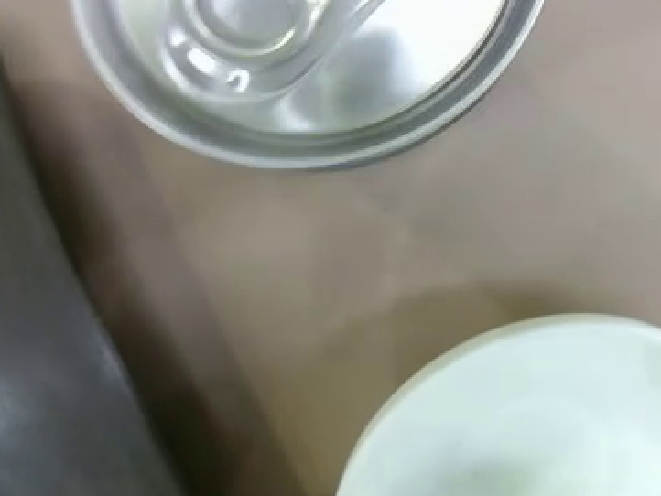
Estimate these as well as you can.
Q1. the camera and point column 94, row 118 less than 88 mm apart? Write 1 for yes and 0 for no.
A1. 0

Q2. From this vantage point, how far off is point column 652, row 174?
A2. about 166 mm

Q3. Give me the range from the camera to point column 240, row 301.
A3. about 178 mm

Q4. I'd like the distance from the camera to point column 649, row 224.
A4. about 168 mm

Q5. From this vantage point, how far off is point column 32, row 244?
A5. about 180 mm

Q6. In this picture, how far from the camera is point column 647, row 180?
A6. about 166 mm

